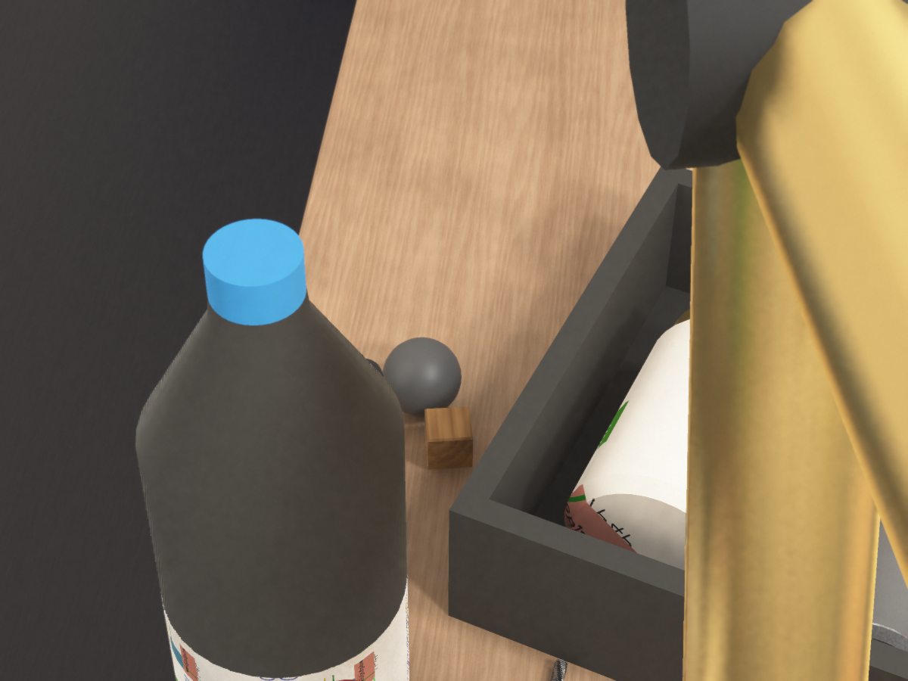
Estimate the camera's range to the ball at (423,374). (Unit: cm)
88.8 cm
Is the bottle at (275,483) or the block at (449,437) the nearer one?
The bottle
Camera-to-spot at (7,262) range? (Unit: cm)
220.0 cm
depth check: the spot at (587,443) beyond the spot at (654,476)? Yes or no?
Yes
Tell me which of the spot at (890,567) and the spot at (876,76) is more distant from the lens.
The spot at (890,567)
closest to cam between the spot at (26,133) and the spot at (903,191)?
The spot at (903,191)
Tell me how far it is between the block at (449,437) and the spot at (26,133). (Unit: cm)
163.3 cm
